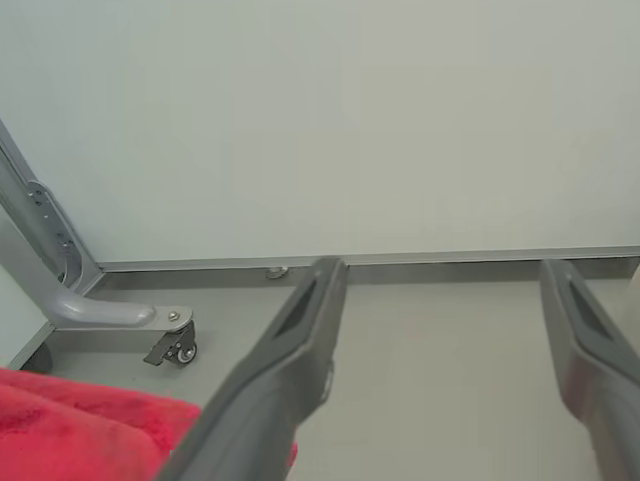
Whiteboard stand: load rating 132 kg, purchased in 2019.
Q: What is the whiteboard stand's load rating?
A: 132 kg
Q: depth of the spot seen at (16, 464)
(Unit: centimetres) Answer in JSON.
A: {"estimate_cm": 18.9}
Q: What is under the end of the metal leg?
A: A caster wheel
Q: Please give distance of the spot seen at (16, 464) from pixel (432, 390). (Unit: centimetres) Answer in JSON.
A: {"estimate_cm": 50.9}
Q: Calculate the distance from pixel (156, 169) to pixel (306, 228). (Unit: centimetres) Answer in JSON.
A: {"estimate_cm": 22.4}
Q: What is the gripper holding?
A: Nothing between its fingers
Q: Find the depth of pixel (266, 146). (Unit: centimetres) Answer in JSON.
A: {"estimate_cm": 68.0}
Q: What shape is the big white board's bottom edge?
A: It is a long, nearly straight line.
